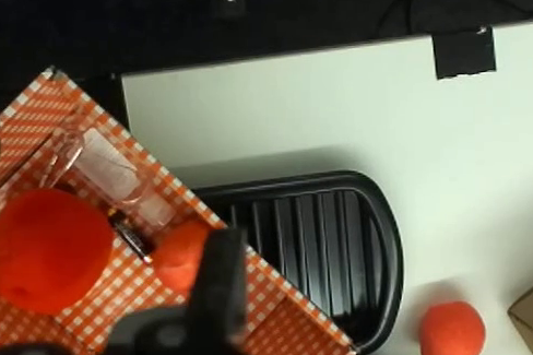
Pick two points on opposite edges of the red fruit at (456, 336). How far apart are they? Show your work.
Physical size ≈ 5.0 cm
Edge pixels: (419, 336), (484, 336)
Size in pixels = 484 − 419 = 65 px
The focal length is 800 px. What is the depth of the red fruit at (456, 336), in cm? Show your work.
Distance from the camera = focal length × physical size ÷ size in pixels = 800 × 5.0 ÷ 65 = 61.5 cm
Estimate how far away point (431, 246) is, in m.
0.654
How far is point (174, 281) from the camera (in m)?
0.544
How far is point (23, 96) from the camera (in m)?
0.465
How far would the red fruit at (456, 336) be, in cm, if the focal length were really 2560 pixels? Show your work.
Distance from the camera = focal length × physical size ÷ size in pixels = 2560 × 5.0 ÷ 65 = 196.9 cm
